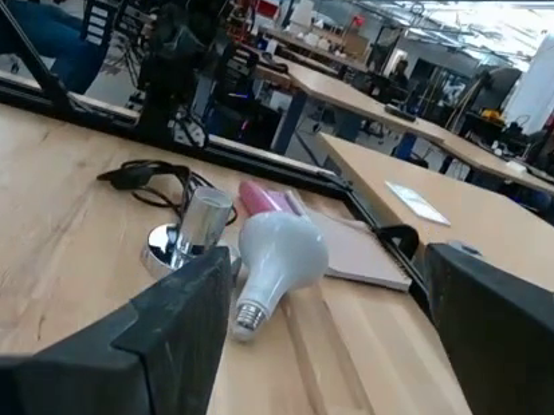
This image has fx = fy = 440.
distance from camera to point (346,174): 972 mm.
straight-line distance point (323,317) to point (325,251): 76 mm.
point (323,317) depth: 441 mm.
